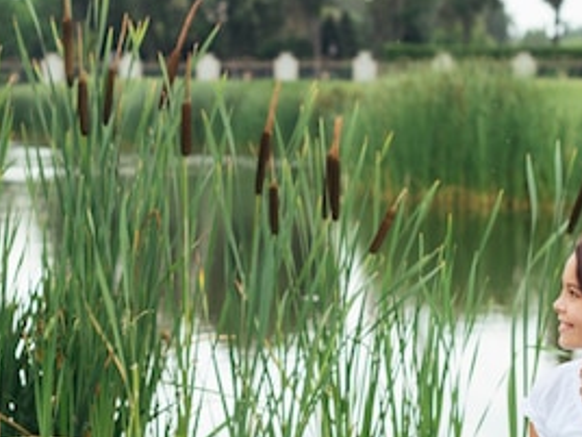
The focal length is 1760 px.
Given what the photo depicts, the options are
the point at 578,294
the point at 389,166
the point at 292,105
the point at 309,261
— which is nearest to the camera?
the point at 578,294

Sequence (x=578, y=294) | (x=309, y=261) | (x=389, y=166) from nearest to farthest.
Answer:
(x=578, y=294)
(x=309, y=261)
(x=389, y=166)

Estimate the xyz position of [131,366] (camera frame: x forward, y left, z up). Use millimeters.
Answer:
(4680, 426, -394)

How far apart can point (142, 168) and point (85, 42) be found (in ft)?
1.30

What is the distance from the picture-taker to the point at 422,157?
577 inches

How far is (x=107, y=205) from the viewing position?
4591 mm

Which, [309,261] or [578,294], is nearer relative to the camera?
[578,294]

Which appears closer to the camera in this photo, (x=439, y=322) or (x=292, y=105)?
(x=439, y=322)

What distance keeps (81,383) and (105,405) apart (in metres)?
0.09

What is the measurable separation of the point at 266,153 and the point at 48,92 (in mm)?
626

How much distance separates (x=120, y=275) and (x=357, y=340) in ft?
2.15

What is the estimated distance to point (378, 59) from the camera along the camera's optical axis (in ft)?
172

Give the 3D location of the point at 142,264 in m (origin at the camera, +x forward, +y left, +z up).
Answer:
(4.73, 0.40, -0.12)

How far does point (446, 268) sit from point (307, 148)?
523 mm

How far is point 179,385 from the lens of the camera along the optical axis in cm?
476

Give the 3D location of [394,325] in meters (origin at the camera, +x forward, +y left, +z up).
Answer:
(4.91, -0.29, -0.30)

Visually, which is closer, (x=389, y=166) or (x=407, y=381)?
(x=407, y=381)

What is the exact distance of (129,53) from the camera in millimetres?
4738

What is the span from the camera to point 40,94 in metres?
4.83

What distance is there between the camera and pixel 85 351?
4.67m

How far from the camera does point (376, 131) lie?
51.2ft

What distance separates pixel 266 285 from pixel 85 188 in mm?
535

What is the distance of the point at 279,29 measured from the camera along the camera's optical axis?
179ft
